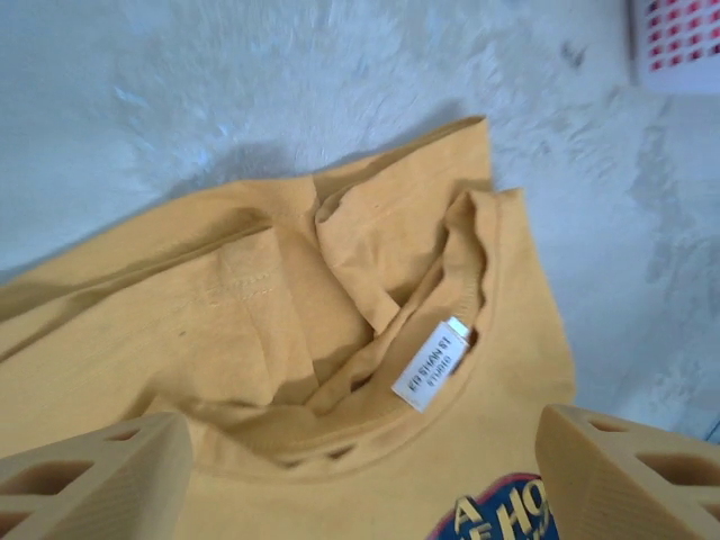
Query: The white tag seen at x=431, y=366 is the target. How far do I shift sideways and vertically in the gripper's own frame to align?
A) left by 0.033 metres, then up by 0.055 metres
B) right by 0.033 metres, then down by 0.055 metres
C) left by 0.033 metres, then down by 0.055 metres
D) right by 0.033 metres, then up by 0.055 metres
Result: B)
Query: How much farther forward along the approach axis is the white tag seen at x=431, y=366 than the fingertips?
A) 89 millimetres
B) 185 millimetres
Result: A)
